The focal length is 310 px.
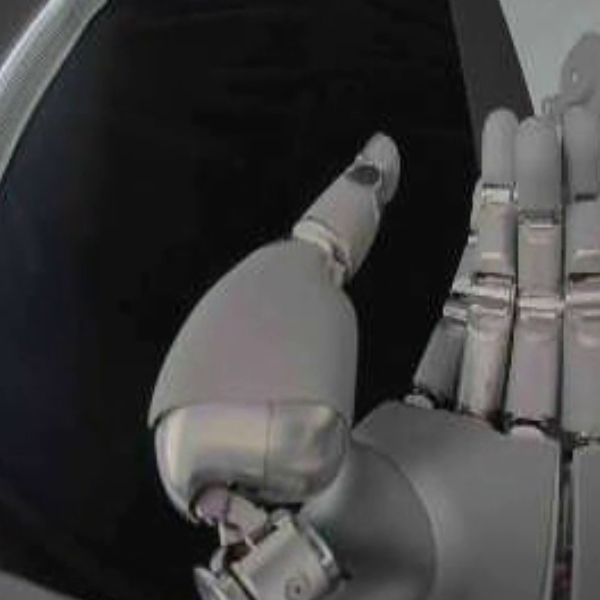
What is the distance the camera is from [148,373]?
815mm

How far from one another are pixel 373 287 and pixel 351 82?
550 millimetres

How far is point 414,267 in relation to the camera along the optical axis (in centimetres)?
75.4

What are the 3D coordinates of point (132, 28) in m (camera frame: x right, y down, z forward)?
(-0.850, -0.920, 1.149)

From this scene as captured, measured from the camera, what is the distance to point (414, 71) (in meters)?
0.860

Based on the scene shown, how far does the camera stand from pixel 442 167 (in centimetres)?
78.5

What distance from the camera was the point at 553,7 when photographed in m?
0.156

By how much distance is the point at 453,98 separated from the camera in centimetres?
81.8

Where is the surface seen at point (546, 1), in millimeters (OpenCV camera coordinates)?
(218, -224, 165)

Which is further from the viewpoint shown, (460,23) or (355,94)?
(355,94)

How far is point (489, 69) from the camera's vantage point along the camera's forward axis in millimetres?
334

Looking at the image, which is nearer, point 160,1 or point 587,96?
point 587,96

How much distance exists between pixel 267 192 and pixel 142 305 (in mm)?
437

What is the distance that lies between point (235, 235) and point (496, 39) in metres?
0.717

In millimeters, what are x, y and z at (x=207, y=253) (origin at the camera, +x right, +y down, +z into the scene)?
(-254, -94, 850)

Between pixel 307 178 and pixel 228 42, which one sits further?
pixel 228 42

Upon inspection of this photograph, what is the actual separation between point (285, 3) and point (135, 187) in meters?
0.797

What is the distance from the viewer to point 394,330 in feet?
2.418

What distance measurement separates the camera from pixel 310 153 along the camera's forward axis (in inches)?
33.77

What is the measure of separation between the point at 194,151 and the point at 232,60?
0.325m

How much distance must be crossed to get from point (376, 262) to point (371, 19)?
0.778 meters

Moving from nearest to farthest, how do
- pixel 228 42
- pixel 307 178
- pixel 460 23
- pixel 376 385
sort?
pixel 460 23
pixel 376 385
pixel 307 178
pixel 228 42

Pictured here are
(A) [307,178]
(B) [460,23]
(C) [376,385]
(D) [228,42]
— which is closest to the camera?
(B) [460,23]
